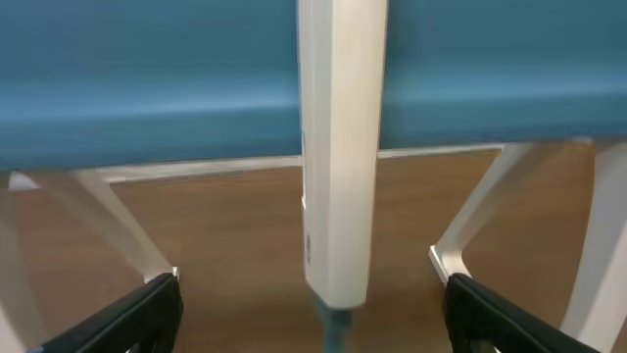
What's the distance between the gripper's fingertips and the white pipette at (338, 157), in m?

The gap is 0.038 metres.

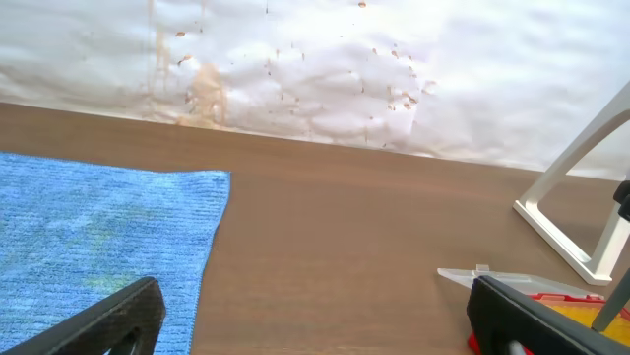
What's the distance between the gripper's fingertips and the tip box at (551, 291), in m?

The gap is 0.391 metres.

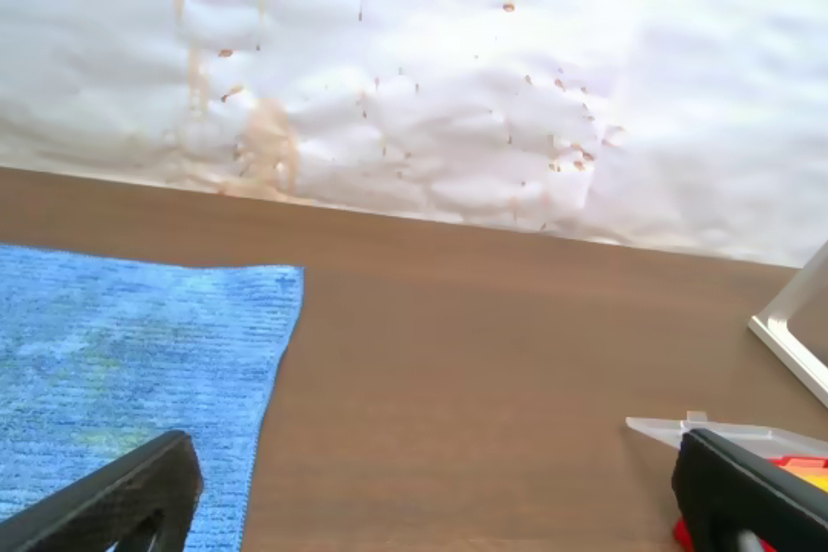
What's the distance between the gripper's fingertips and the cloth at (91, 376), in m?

The gap is 0.312 metres.

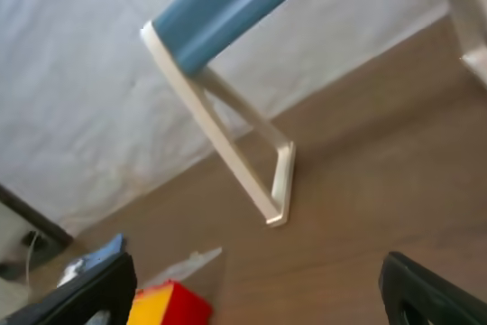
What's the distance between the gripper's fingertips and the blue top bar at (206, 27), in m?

The gap is 0.275 metres.

